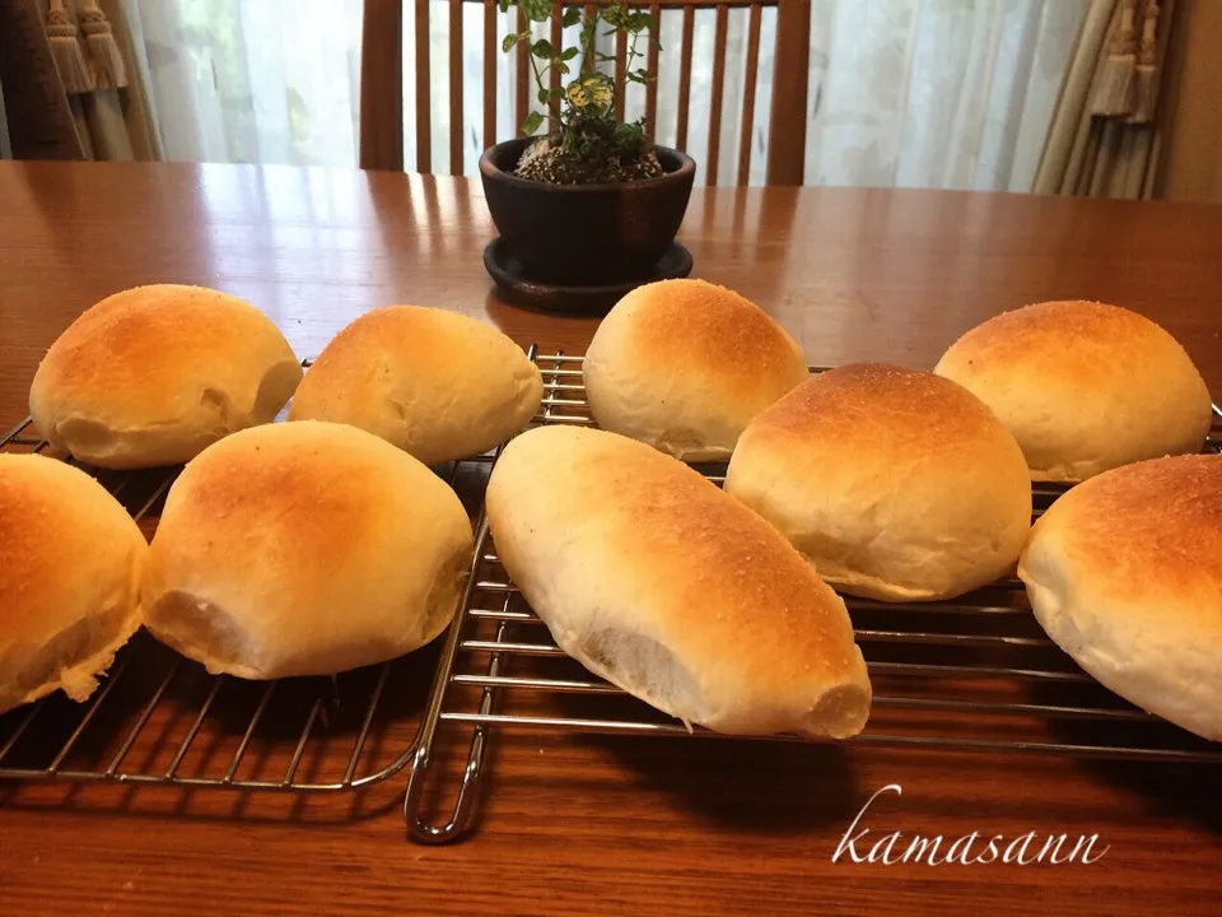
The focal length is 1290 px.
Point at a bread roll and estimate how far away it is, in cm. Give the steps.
Position in the image: (671, 587)
Edge pixels: (499, 461), (862, 721)
Size in the image = sqrt((862 - 499)^2 + (721 - 461)^2) = 447 px
Actual size: about 11.0 cm
Depth = focal length * actual size / size in the image = 1290 * 11.0 / 447 = 31.7 cm
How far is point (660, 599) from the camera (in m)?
0.31
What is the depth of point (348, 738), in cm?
32.2
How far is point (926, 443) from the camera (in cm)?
35.0
